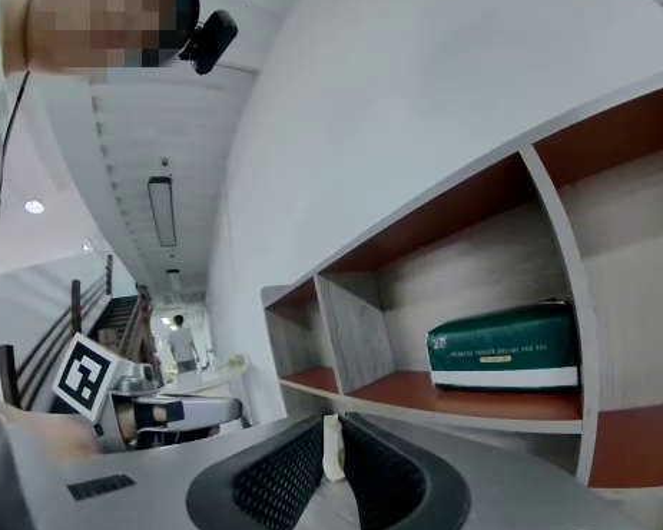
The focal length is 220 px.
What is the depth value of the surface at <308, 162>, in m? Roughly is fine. 0.64 m.
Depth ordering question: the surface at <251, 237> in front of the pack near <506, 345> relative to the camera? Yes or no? No.
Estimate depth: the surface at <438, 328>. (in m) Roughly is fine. 0.23 m.
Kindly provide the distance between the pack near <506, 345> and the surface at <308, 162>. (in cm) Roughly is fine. 65 cm.
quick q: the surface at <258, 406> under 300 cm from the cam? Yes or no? Yes.
